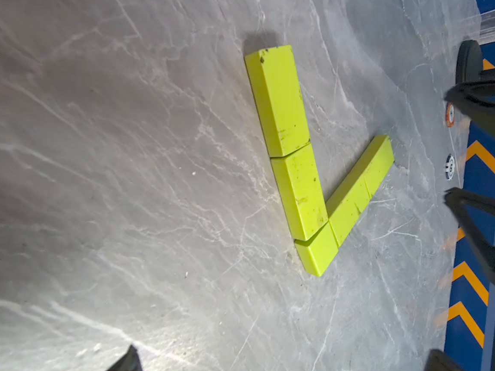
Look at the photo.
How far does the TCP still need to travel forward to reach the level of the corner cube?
4.7 in.

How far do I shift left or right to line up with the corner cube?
1.0 in to the right.

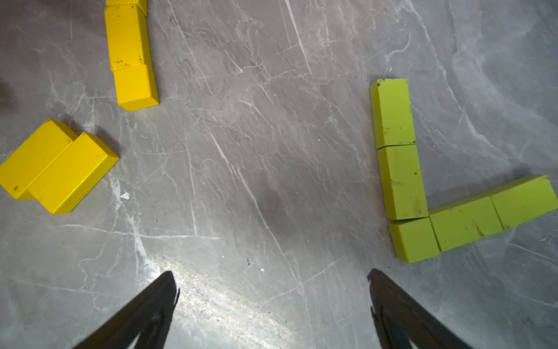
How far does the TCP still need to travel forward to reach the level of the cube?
2.5 in.

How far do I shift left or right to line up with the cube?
4.7 in to the right.

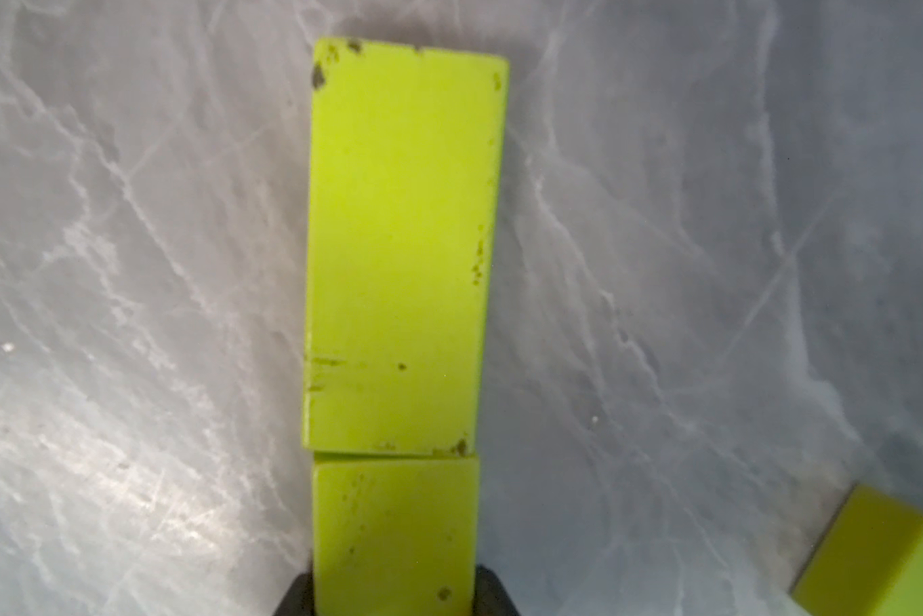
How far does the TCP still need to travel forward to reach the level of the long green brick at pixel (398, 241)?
0.4 in.

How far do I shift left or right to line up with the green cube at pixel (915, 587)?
4.2 in to the right.

